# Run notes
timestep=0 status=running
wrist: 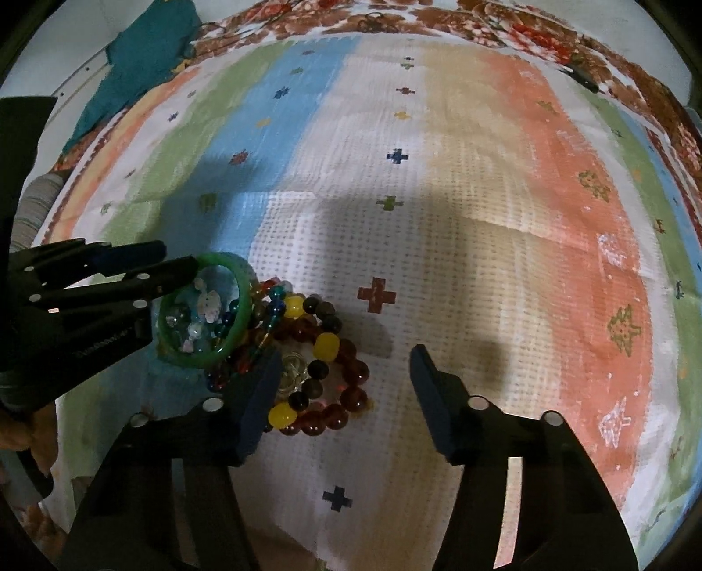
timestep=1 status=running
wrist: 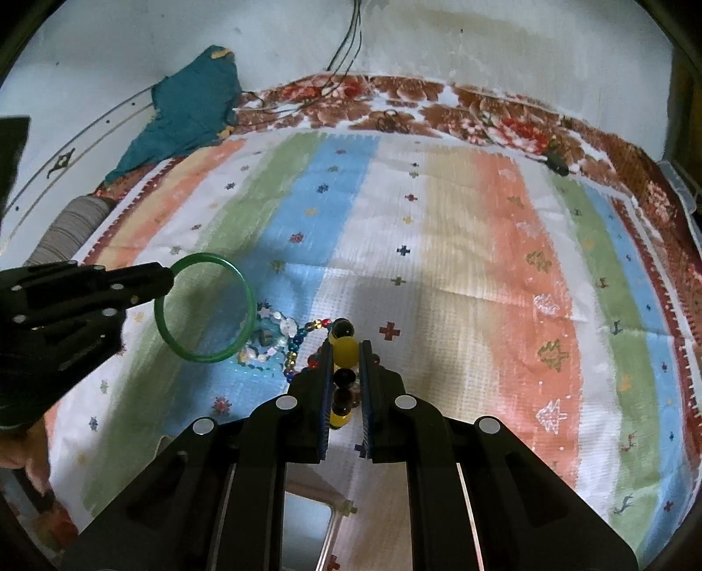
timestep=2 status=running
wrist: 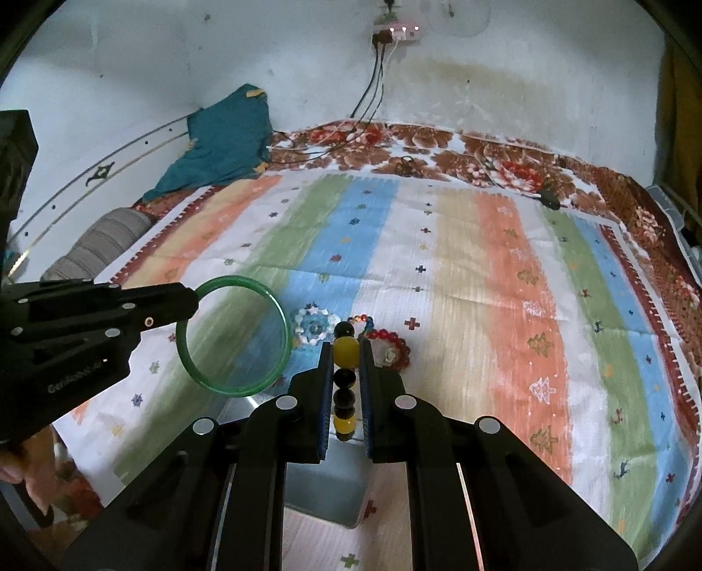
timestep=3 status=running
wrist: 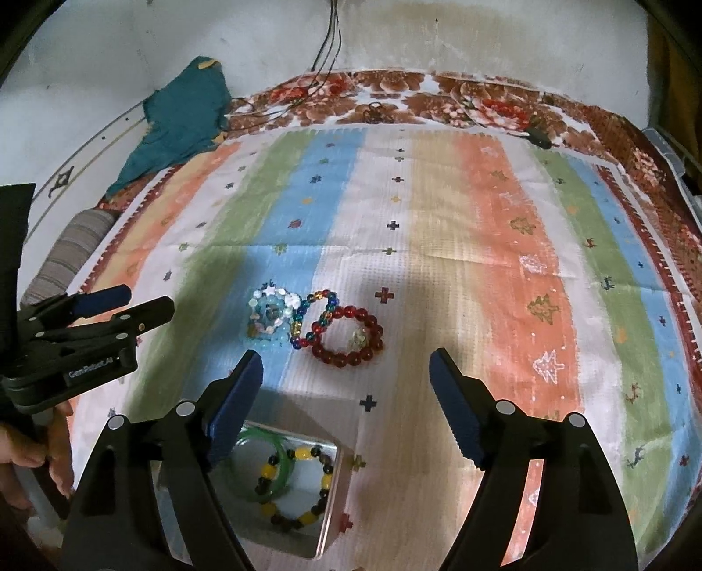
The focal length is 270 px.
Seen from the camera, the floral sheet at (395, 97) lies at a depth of 62 cm.
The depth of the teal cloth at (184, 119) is 66 cm.
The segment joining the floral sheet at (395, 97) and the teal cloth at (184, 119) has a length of 69 cm.
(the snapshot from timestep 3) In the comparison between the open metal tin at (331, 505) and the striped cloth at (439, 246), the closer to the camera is the open metal tin.
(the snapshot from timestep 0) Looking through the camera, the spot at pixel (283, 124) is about 22 cm away.
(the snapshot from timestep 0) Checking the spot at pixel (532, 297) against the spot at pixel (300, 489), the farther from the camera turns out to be the spot at pixel (532, 297).
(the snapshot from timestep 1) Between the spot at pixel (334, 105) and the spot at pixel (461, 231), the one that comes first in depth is the spot at pixel (461, 231).
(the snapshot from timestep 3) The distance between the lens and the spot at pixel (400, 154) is 46 cm.
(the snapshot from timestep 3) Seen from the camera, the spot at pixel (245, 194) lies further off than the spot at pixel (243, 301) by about 14 cm.
